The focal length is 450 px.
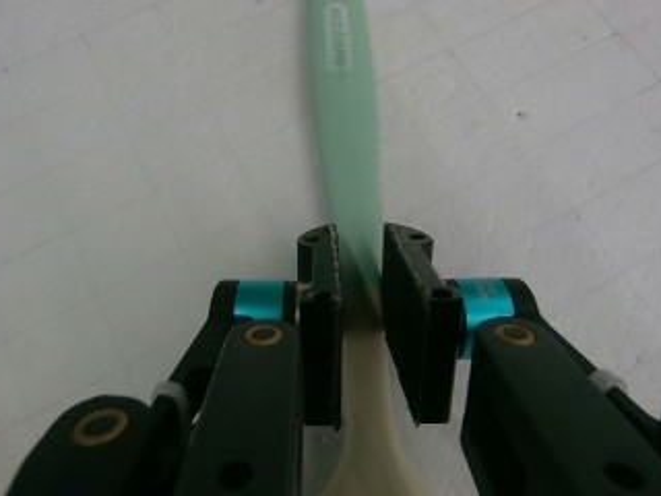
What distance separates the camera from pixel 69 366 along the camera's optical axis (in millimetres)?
105

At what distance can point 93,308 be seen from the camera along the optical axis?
4.30 inches

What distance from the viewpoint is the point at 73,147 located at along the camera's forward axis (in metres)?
0.122

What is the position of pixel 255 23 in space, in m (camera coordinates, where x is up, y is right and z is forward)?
(0.069, -0.023, 0.136)

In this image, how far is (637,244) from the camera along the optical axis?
0.385 ft

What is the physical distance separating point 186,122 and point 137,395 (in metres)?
0.073

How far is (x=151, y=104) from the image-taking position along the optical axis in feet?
0.416

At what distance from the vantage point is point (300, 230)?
0.117 metres

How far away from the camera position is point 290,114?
0.416 feet

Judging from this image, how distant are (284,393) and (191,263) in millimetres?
67

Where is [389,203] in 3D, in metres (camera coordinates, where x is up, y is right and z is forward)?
(0.011, 0.015, 0.115)

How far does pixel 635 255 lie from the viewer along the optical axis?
0.382 feet

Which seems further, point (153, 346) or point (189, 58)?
point (189, 58)

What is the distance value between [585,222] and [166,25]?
13.3 cm

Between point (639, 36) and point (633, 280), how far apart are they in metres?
0.077

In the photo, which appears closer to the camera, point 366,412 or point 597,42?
point 366,412

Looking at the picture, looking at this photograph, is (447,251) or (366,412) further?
(447,251)
